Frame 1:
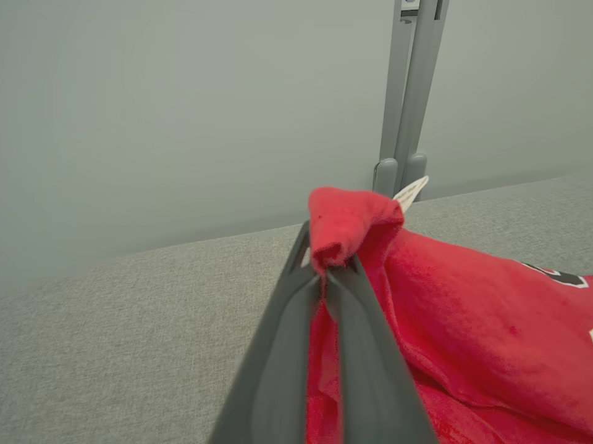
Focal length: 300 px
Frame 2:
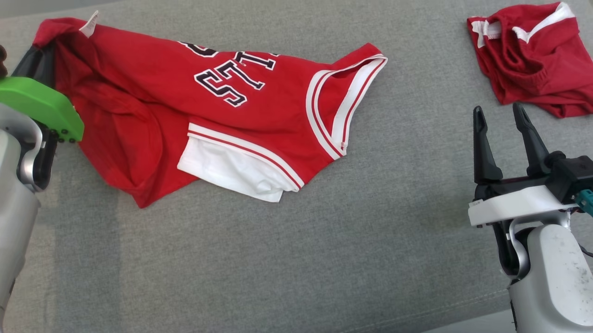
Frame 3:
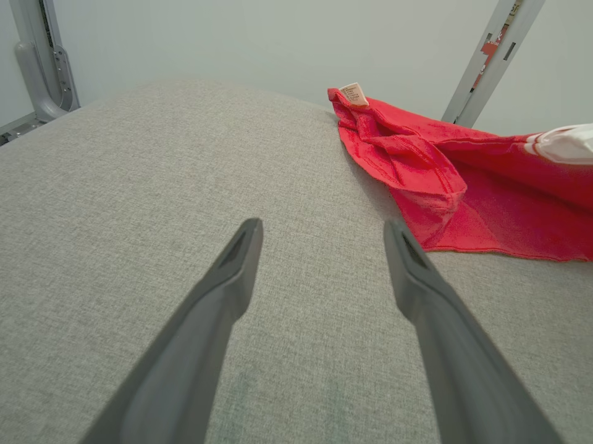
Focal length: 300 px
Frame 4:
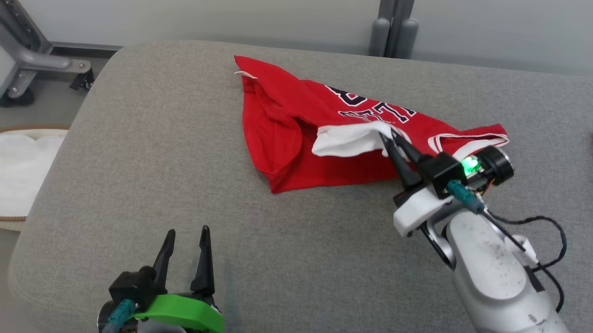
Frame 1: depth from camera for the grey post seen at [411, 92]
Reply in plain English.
From where the picture was taken, the grey post seen at [411, 92] is about 45.9 centimeters away.
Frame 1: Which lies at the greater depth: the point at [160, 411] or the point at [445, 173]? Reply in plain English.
Between the point at [160, 411] and the point at [445, 173], the more distant from the lens is the point at [445, 173].
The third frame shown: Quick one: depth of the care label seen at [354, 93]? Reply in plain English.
By my estimate, the care label seen at [354, 93] is 34.7 centimeters from the camera.
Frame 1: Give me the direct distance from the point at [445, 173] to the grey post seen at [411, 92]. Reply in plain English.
Measured in 3D, the distance from the point at [445, 173] to the grey post seen at [411, 92] is 20.4 centimeters.
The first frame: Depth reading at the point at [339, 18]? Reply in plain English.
In camera coordinates, the point at [339, 18] has a depth of 37.7 centimeters.
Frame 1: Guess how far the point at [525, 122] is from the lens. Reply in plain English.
The point at [525, 122] sits 52.1 centimeters from the camera.
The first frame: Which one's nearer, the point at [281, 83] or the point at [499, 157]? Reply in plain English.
The nearer to the camera, of the point at [281, 83] and the point at [499, 157], is the point at [281, 83].
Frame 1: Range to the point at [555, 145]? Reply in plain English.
The range from the camera to the point at [555, 145] is 56.5 centimeters.
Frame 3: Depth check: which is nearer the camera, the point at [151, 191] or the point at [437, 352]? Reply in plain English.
Between the point at [151, 191] and the point at [437, 352], the one that comes first in depth is the point at [437, 352].
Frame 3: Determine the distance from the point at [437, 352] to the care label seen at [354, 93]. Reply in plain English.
The vector from the point at [437, 352] to the care label seen at [354, 93] has a length of 33.7 centimeters.
